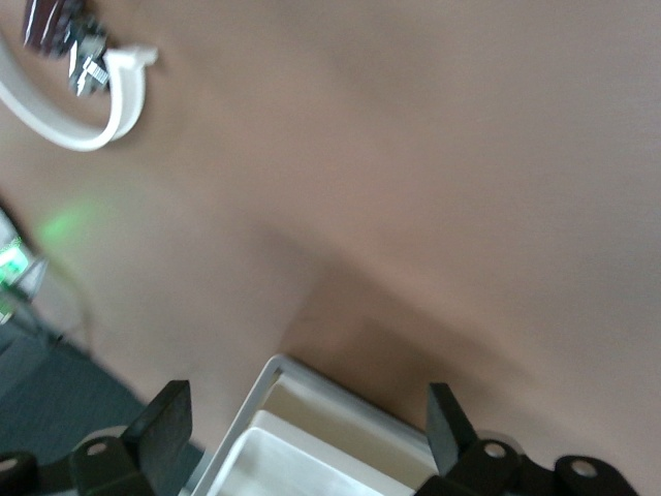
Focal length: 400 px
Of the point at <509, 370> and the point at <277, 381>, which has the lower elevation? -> The point at <509, 370>
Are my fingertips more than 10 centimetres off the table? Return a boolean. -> True
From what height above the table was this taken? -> Roughly 25.3 centimetres
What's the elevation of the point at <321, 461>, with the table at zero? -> Roughly 8.2 centimetres
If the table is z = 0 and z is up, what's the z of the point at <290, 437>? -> Roughly 7.6 centimetres
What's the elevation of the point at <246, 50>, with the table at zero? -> Roughly 0.0 centimetres
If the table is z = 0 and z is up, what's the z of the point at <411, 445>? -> Roughly 1.6 centimetres
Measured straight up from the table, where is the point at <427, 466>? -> Roughly 2.3 centimetres
